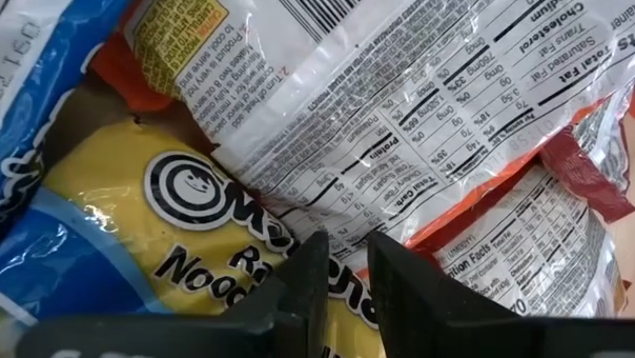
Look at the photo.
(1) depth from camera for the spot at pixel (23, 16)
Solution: 5.9 centimeters
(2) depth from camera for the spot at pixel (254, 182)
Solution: 10.4 centimeters
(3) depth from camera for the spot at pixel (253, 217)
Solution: 10.0 centimeters
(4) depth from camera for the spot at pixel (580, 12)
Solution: 8.7 centimeters
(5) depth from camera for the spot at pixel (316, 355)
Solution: 7.4 centimeters
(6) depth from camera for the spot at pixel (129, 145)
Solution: 9.1 centimeters
